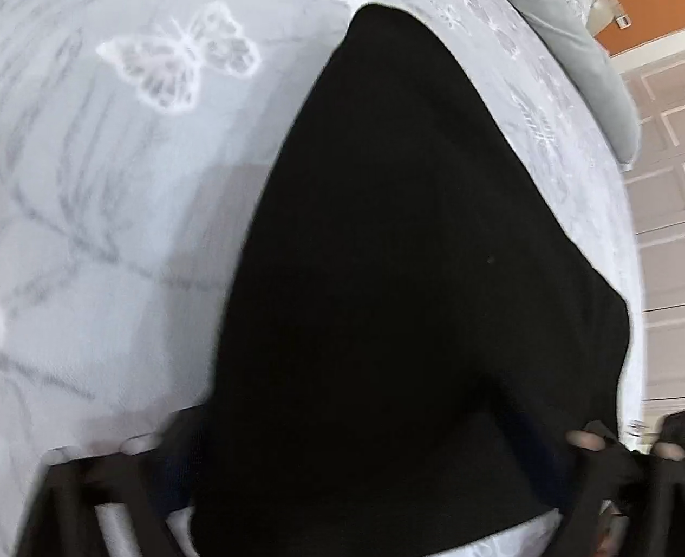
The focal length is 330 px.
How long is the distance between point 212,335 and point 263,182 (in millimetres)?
62

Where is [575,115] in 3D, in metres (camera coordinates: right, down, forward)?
(0.492, -0.354, 0.522)

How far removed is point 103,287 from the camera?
88mm

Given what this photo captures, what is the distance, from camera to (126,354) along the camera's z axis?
8.9 cm

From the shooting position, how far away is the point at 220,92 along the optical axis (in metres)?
0.121

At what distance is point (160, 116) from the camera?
105mm

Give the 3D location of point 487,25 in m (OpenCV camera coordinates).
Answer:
(0.194, -0.353, 0.332)

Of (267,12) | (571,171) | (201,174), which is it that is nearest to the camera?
(201,174)

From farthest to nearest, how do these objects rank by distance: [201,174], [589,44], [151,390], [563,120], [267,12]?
[589,44] > [563,120] > [267,12] > [201,174] > [151,390]

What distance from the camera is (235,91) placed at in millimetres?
124

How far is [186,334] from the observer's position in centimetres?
10.1

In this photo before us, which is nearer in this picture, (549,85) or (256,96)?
(256,96)

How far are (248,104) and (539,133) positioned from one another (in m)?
0.346

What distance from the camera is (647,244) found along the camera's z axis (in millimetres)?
1129

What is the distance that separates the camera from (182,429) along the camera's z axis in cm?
7.8

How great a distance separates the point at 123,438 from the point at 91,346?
31 millimetres

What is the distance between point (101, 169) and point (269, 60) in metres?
0.096

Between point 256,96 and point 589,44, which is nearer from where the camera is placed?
point 256,96

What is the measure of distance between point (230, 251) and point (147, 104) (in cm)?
7.1

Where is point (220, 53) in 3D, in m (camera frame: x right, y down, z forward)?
(-0.059, -0.104, 0.122)

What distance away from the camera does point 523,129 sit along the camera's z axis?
28.8cm

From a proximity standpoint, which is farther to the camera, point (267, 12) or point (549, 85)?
point (549, 85)

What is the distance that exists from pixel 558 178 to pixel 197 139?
1.246ft
